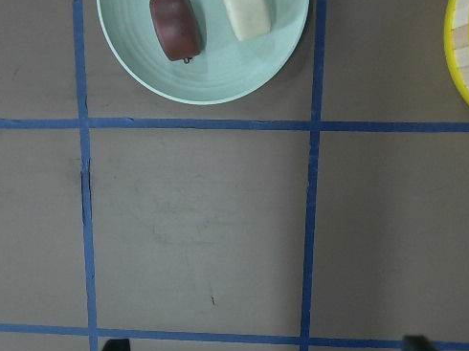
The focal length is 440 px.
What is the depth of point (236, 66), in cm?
43.9
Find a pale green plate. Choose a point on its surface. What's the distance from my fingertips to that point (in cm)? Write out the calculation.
Where the fingertips would meet: at (262, 347), depth ≈ 16.0 cm
Pale green plate: at (231, 68), depth ≈ 44.0 cm
Ahead = object depth − fingertip depth = 44.0 − 16.0 = 28.0 cm
Right of the fingertips ≈ -1.1 cm
Down from the fingertips ≈ -17.6 cm
Distance = √(ahead² + right² + down²) = √(28.0² + (-1.1)² + (-17.6)²) = 33.1 cm
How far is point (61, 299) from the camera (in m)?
0.504
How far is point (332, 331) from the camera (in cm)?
48.9
